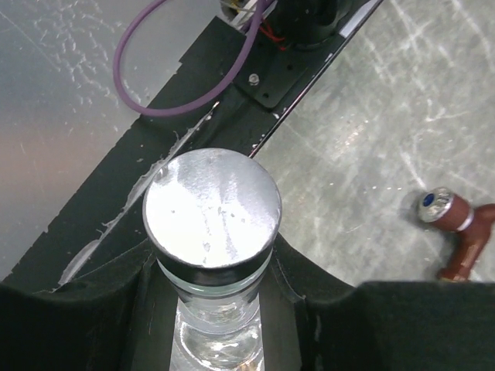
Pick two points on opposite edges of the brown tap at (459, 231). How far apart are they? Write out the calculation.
True span ~ 7.1 cm
Edges: (420, 201), (482, 248)
Span in pixels = sqrt((482 - 420)**2 + (248 - 201)**2) = 78 px
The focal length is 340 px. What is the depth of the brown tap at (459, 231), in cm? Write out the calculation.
Depth = focal length * true span / span in pixels = 340 * 7.1 / 78 = 30.9 cm
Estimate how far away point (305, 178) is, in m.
0.351
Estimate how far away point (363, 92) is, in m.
0.357
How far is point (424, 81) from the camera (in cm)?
35.6
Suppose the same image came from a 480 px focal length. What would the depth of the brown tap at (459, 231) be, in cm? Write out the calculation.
Depth = focal length * true span / span in pixels = 480 * 7.1 / 78 = 43.7 cm
